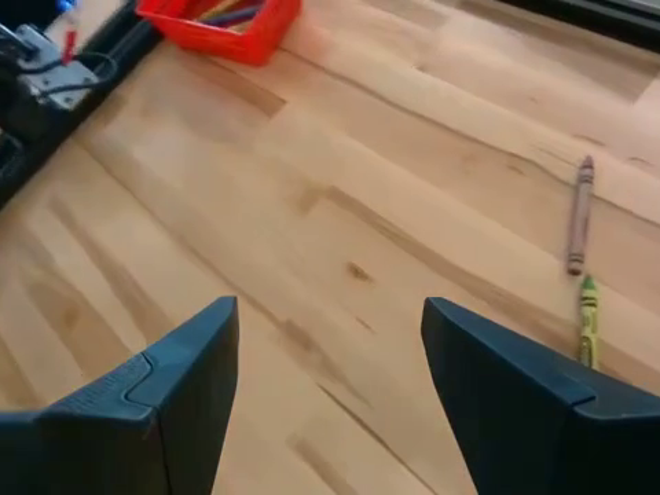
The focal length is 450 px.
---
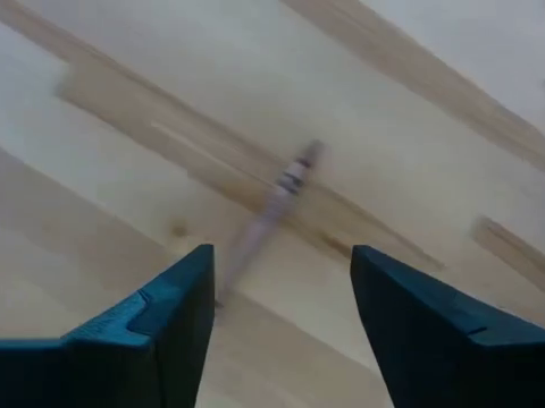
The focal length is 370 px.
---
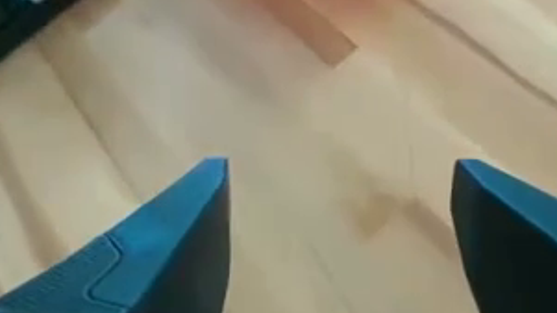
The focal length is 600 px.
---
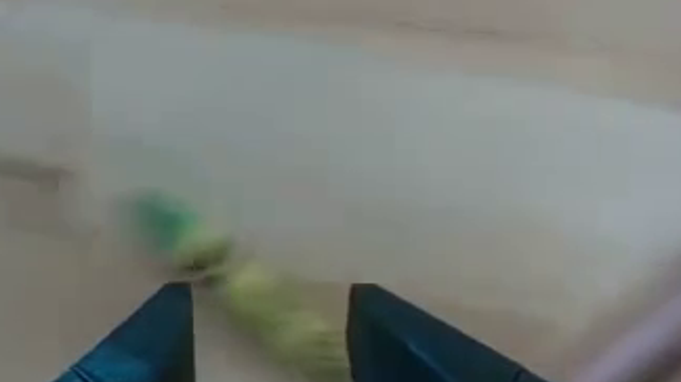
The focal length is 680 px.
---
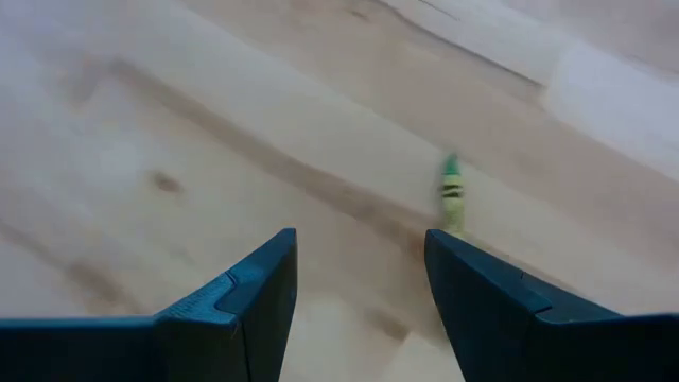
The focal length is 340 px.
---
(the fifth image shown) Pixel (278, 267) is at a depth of 7.8 centimeters.
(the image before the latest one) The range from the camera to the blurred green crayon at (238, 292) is 13.4 centimeters.
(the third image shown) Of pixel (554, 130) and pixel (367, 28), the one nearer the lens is pixel (554, 130).
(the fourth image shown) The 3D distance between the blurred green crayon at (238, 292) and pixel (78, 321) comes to 3.3 centimeters.
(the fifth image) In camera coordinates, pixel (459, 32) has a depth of 19.1 centimeters.
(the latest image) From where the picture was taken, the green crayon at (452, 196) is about 18.2 centimeters away.
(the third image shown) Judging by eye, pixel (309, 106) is 37.1 centimeters from the camera.
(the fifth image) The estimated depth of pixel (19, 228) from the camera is 20.0 centimeters.
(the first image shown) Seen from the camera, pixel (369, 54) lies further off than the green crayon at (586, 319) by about 12.4 centimeters.
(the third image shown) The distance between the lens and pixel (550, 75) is 33.3 centimeters.
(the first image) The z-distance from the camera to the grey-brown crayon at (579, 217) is 32.6 centimeters.
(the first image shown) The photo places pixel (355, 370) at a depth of 32.3 centimeters.
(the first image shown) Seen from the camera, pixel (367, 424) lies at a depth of 30.8 centimeters.
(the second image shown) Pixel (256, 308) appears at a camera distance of 16.5 centimeters.
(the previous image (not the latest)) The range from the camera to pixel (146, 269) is 13.2 centimeters.
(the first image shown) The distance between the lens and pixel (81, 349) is 38.1 centimeters.
